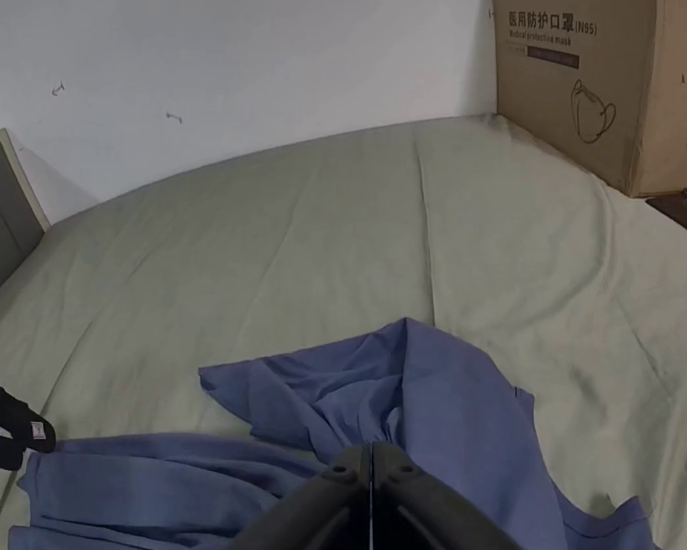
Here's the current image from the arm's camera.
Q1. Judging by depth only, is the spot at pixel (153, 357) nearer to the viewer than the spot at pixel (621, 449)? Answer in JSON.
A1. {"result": false}

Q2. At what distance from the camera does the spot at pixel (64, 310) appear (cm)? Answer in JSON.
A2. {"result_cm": 53.4}

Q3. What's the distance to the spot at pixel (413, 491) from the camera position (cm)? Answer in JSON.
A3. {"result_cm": 7.6}

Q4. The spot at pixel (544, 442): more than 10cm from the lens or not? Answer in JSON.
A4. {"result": true}

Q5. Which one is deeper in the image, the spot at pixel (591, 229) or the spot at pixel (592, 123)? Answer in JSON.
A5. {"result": "spot at pixel (592, 123)"}

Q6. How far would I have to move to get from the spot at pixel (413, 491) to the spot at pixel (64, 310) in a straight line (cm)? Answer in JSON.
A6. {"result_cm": 68.1}

